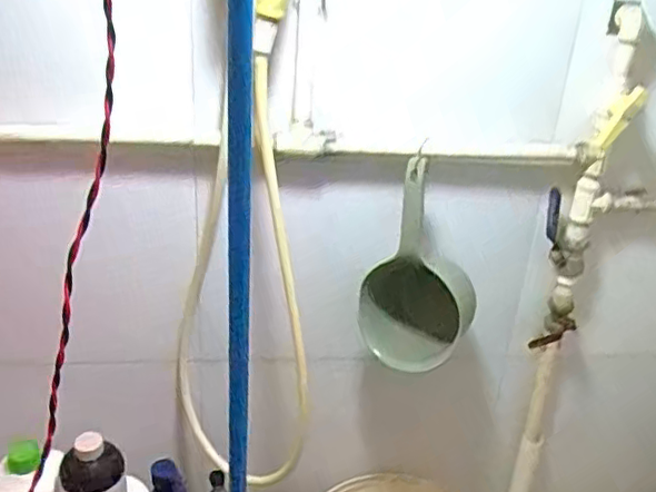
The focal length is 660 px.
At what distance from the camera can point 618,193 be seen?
0.84 meters

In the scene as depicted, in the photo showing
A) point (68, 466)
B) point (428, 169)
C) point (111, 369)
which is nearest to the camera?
point (428, 169)

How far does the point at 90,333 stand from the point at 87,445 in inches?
5.72

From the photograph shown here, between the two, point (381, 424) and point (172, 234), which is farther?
point (381, 424)

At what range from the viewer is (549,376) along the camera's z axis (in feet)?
3.11

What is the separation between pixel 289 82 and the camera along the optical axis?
2.367ft

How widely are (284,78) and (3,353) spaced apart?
54.3 cm

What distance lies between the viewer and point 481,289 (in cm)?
86.8

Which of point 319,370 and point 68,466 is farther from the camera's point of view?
point 319,370

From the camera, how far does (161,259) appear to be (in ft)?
2.66

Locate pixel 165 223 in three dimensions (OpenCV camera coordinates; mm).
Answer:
(-191, -27, 780)

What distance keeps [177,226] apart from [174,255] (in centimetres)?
4.2

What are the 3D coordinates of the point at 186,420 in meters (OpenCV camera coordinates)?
(-0.214, 0.263, 1.005)

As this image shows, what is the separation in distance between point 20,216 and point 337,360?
44.7 cm

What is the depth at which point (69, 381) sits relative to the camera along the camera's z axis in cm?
93.3

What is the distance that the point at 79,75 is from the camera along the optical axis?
660 millimetres

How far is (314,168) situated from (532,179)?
0.859ft

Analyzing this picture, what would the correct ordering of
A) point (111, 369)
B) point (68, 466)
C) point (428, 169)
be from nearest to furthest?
point (428, 169), point (68, 466), point (111, 369)

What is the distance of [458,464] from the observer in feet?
3.31

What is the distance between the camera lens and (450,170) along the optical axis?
0.76 m

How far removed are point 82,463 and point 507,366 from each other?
580 millimetres

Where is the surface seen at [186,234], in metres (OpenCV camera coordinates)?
(-0.170, -0.014, 0.795)

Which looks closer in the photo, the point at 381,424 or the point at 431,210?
the point at 431,210
